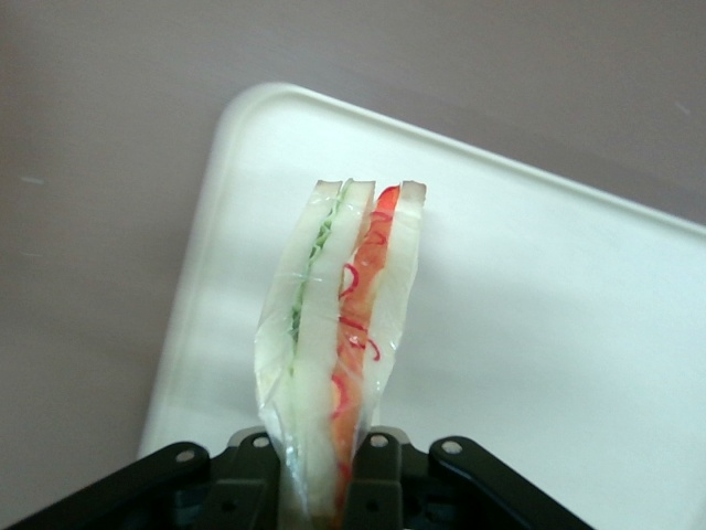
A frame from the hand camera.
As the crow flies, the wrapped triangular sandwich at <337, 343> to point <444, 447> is 3.9 cm.
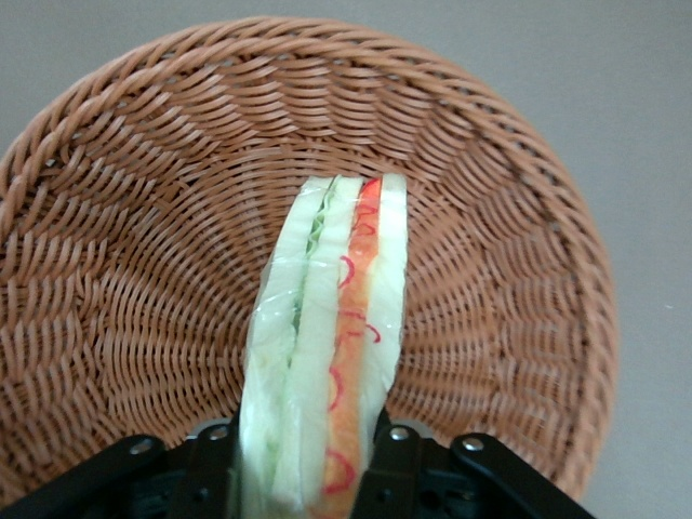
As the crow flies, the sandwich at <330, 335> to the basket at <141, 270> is 13.7 cm.
